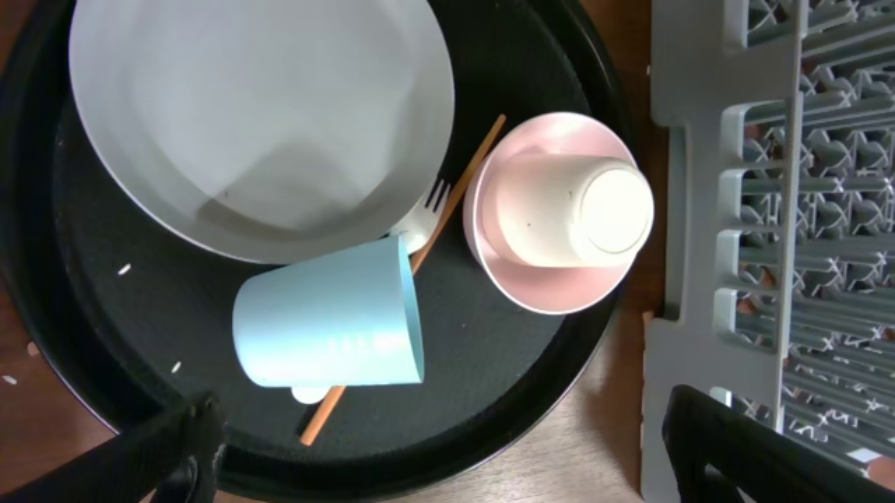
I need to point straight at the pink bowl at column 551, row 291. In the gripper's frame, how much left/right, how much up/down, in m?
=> right 0.065 m, down 0.074 m
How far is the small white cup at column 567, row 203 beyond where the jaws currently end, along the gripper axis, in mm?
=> 152 mm
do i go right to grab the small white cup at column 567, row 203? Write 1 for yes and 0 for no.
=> 1
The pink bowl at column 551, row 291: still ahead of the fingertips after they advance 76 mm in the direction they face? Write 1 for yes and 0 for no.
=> 1
